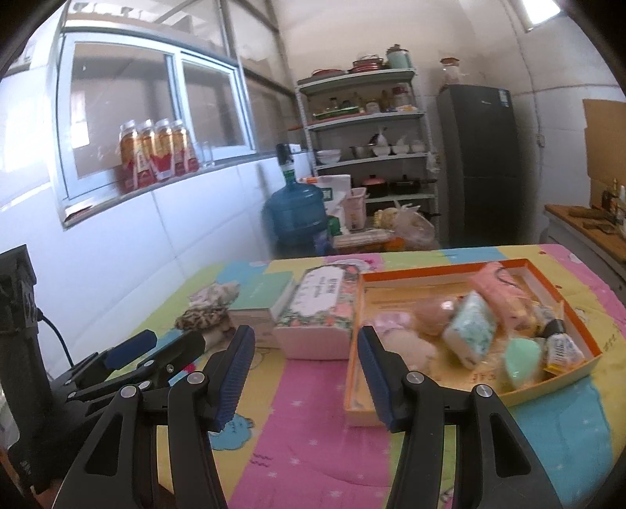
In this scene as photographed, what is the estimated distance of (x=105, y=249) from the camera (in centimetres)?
36.5

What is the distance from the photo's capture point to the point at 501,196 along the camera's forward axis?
1349 millimetres

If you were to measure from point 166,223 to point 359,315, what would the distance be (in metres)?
0.523

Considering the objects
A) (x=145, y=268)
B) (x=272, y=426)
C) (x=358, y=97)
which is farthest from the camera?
(x=358, y=97)

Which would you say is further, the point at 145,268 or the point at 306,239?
the point at 306,239

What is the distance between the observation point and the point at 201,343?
0.147m

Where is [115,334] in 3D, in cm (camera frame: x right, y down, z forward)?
(-39.7, 13.7, 36.5)

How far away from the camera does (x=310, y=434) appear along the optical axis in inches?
7.23

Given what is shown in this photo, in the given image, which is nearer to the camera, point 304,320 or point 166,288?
point 304,320

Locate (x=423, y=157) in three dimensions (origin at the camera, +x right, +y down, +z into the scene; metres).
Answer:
(0.995, -0.947, 1.747)

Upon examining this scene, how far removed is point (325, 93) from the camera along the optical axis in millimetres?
1786

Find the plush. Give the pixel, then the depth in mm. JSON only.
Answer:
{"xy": [407, 348], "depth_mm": 203}

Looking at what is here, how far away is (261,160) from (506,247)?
3.464 feet

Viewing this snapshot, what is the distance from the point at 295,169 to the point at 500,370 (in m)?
1.590

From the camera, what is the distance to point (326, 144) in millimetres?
2009

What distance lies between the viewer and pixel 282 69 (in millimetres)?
1736

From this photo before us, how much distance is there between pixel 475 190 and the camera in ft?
4.634

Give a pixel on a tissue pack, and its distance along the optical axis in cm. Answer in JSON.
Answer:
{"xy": [317, 313], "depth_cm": 25.6}

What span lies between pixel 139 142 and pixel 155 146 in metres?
0.058
